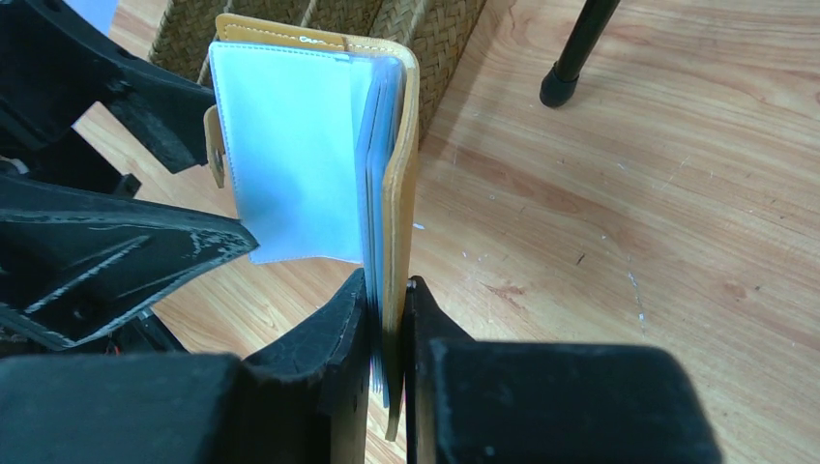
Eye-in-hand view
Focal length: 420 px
Measured from the camera, is the yellow cover at (394, 194) farther or closer than the pale blue-grey sleeves at (291, 155)?
Options: closer | farther
Answer:
closer
Compared with the pale blue-grey sleeves at (291, 155), is the gripper farther left?
Options: No | Yes
Answer:
No
